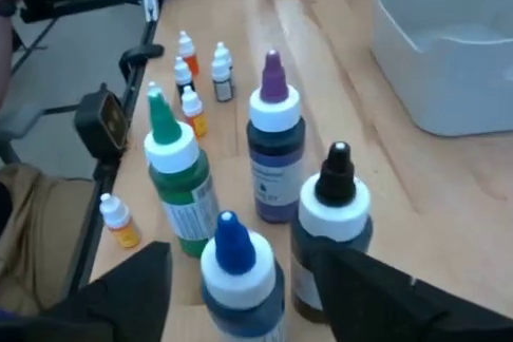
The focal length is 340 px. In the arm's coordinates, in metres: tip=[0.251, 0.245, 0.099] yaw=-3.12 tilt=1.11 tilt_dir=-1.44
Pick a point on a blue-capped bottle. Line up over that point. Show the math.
Blue-capped bottle: at (243, 273)
Spot straight below the gripper: (243, 248)
Error right in the picture ≈ -0.003 m
Error up in the picture ≈ -0.002 m
Picture right, in the arm's axes = (cos(yaw), sin(yaw)) = (cos(-3.12), sin(-3.12)) = (-1.000, -0.022)
Picture up, in the arm's axes = (-sin(yaw), cos(yaw)) = (0.022, -1.000)
Move = error right × picture right + error up × picture up = -0.003 × (-1.000, -0.022) + (-0.002) × (0.022, -1.000) = (0.003, 0.002) m
New position = tip + move = (0.251, 0.245) + (0.003, 0.002) = (0.254, 0.247) m
Distance to move = √(0.003² + 0.002²) = 0.004 m
Already lined up (within 0.02 m)? 0.004 < 0.02, so yes
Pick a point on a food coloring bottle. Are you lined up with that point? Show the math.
Food coloring bottle: at (331, 224)
Spot straight below the gripper: (243, 248)
Error right in the picture ≈ 0.032 m
Error up in the picture ≈ 0.020 m
Picture right, in the arm's axes = (cos(yaw), sin(yaw)) = (cos(-3.12), sin(-3.12)) = (-1.000, -0.022)
Picture up, in the arm's axes = (-sin(yaw), cos(yaw)) = (0.022, -1.000)
Move = error right × picture right + error up × picture up = 0.032 × (-1.000, -0.022) + 0.020 × (0.022, -1.000) = (-0.032, -0.021) m
New position = tip + move = (0.251, 0.245) + (-0.032, -0.021) = (0.219, 0.224) m
Distance to move = √((-0.032)² + (-0.021)²) = 0.038 m
Lined up (within 0.02 m)? 0.038 ≥ 0.02, so no
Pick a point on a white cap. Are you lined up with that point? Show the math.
White cap: at (114, 209)
Spot straight below the gripper: (243, 248)
Error right in the picture ≈ -0.092 m
Error up in the picture ≈ 0.086 m
Picture right, in the arm's axes = (cos(yaw), sin(yaw)) = (cos(-3.12), sin(-3.12)) = (-1.000, -0.022)
Picture up, in the arm's axes = (-sin(yaw), cos(yaw)) = (0.022, -1.000)
Move = error right × picture right + error up × picture up = -0.092 × (-1.000, -0.022) + 0.086 × (0.022, -1.000) = (0.094, -0.084) m
New position = tip + move = (0.251, 0.245) + (0.094, -0.084) = (0.345, 0.161) m
Distance to move = √(0.094² + (-0.084)²) = 0.126 m
Lined up (within 0.02 m)? 0.126 ≥ 0.02, so no
